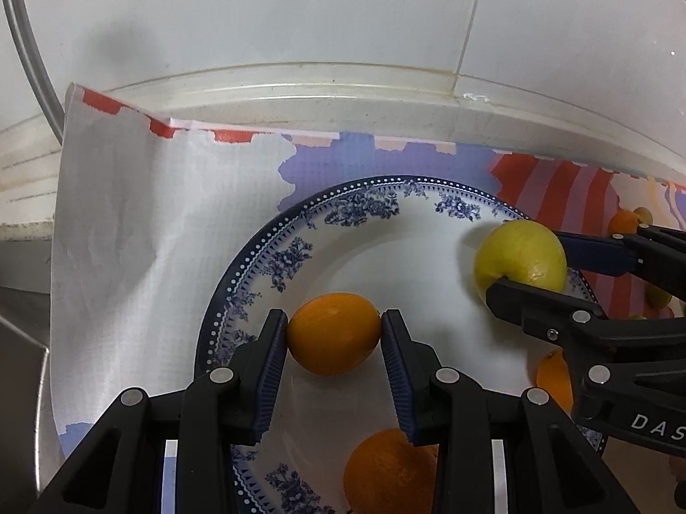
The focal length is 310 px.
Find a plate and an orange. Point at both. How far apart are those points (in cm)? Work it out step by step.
Plate: at (257, 260), depth ≈ 14.6 cm
Orange: at (332, 332), depth ≈ 10.8 cm
Gap in the image plane ≈ 4.3 cm
Depth gap = 14.6 - 10.8 = 3.8 cm
Distance = √(gap in the image plane² + depth gap²) = √(4.3² + 3.8²) = 5.7 cm
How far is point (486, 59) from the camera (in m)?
0.174
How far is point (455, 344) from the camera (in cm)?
13.6
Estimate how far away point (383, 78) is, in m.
0.188
